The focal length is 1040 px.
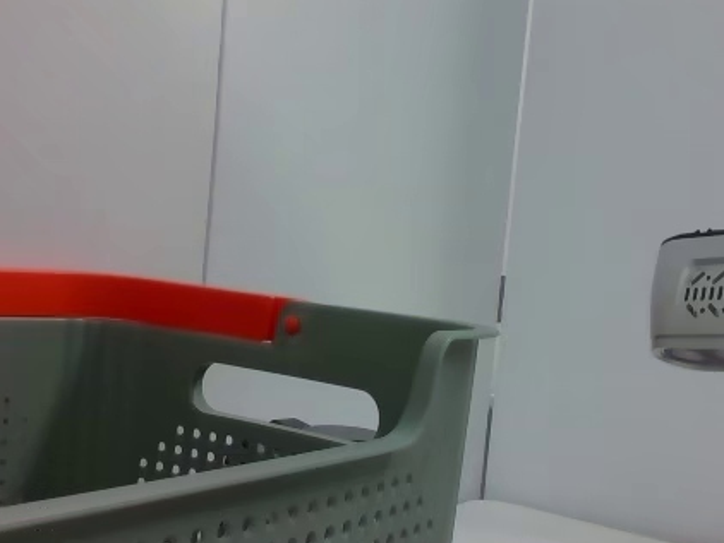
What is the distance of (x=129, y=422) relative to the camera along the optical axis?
1.777ft

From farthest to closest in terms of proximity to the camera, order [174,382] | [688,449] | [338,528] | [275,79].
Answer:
[688,449]
[275,79]
[174,382]
[338,528]

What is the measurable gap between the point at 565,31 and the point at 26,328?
0.591 metres

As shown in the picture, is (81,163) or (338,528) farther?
(81,163)

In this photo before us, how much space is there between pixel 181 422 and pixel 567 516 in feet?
1.649

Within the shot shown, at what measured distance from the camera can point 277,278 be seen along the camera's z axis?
0.695 meters

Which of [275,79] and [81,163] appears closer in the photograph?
[81,163]

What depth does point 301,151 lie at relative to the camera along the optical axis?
0.702 m

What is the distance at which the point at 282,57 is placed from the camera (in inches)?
26.55

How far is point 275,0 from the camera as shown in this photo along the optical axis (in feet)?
2.176

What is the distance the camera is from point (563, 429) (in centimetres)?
93.2

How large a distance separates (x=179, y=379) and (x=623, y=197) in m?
0.505

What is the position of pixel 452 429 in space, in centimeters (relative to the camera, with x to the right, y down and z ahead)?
(3.4, 6.0, 39.5)

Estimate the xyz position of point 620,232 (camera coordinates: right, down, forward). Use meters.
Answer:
(0.224, -0.034, 0.907)

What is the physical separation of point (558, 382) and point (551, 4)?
339mm

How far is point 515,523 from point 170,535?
65.3cm

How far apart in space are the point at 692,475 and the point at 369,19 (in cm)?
46.0

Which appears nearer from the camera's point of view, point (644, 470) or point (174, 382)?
point (174, 382)

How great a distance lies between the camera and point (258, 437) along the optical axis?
0.508m

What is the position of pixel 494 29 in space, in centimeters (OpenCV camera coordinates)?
(11.3, -20.6, 89.5)

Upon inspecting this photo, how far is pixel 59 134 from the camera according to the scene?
1.778ft

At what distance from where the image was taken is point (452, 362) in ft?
1.245

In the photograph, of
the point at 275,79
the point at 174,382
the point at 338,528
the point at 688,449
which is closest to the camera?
the point at 338,528
